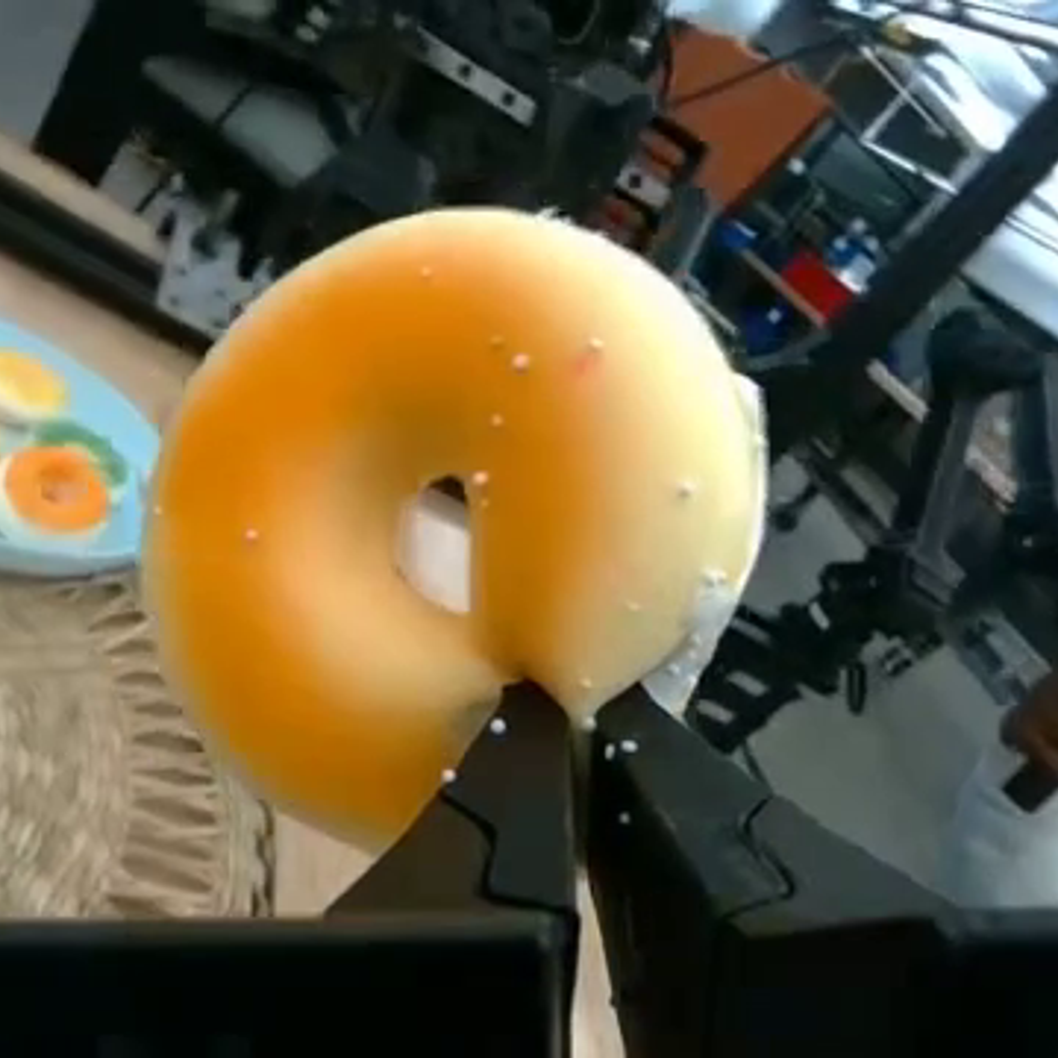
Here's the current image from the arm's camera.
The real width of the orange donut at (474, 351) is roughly 7.3 cm.
